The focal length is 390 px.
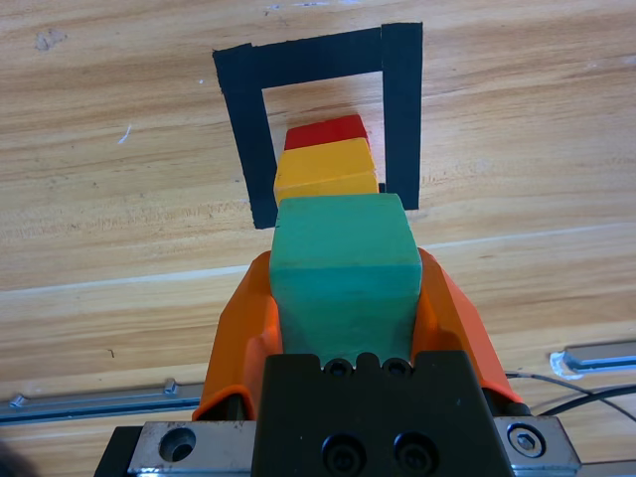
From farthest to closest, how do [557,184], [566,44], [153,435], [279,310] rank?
[557,184], [566,44], [279,310], [153,435]

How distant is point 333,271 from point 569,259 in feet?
0.762

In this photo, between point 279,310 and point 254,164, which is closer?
point 279,310

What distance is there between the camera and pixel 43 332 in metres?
0.294

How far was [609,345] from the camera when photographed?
0.310 metres

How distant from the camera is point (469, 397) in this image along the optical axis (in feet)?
0.217

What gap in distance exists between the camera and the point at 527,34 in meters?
0.188

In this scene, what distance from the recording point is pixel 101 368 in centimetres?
31.7

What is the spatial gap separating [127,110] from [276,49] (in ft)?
0.281

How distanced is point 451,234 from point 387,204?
0.141 meters

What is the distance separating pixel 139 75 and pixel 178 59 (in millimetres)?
22

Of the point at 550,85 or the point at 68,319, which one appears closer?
the point at 550,85

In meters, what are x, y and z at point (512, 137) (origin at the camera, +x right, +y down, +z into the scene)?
(0.109, -0.058, 0.217)

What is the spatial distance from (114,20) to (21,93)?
0.066 meters

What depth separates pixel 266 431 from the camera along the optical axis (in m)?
0.062

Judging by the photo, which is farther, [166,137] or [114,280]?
[114,280]

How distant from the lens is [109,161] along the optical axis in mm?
221

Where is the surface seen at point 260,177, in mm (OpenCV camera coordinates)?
(-33, -37, 228)

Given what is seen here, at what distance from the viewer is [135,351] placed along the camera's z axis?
0.307 metres

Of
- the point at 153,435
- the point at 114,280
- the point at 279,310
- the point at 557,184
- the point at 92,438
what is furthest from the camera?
the point at 92,438

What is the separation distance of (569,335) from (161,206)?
316mm

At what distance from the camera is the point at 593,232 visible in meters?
0.252

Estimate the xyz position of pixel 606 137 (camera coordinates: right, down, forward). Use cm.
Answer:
(16.3, -5.8, 21.7)
